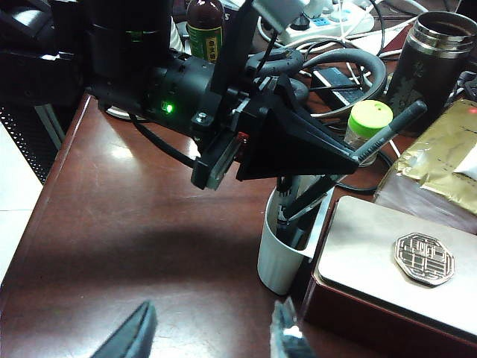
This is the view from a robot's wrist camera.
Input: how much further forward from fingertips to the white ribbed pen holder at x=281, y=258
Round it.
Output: Roughly 15 cm.
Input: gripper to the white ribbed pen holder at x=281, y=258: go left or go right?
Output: Right.
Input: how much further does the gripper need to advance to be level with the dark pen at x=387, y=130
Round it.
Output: Roughly 15 cm.
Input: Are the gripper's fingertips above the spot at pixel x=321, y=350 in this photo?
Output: Yes.
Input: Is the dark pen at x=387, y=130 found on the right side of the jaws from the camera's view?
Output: Yes.
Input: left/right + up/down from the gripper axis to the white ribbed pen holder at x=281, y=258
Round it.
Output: 4 cm right and 13 cm down.
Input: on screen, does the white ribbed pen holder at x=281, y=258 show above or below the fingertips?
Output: Above.
